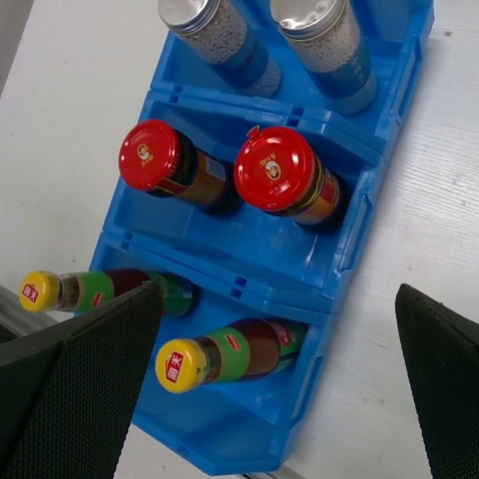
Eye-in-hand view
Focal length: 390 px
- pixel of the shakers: 325,35
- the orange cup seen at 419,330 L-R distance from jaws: Not found
